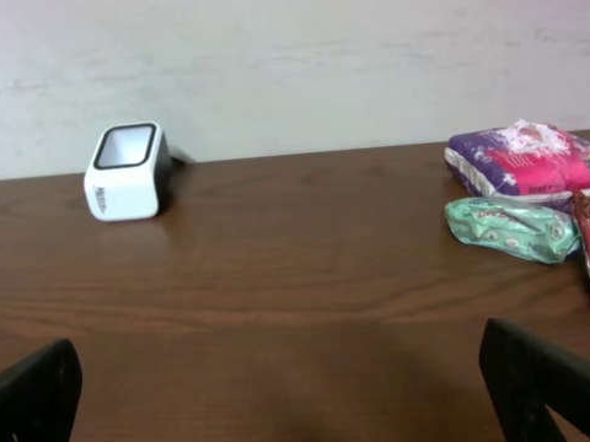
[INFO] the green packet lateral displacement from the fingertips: Right: 224mm
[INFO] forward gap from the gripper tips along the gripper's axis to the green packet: 244mm
